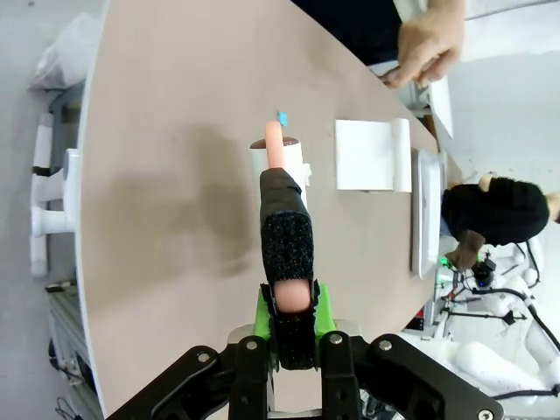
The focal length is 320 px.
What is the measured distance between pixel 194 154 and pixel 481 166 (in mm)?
4074

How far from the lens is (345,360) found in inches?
3.63

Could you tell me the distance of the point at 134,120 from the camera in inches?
8.09

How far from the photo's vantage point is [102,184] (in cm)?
19.0

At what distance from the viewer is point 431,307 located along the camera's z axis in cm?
211.6

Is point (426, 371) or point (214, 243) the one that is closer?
point (426, 371)

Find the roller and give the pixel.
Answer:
(280,162)

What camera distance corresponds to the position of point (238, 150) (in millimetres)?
293

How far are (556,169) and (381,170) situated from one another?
3775 millimetres

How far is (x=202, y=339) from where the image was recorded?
26.6 cm

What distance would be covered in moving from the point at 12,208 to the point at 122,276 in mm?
828

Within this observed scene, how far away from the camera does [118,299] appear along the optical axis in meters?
0.20

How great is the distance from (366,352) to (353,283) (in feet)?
1.39

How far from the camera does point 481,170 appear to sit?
3.40 meters

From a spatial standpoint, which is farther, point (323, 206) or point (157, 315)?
point (323, 206)

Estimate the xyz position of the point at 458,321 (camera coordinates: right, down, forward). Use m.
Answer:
(2.113, 1.172, 3.385)

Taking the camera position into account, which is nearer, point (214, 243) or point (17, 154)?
point (214, 243)

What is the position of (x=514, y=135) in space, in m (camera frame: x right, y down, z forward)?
(2.758, -1.105, 3.029)
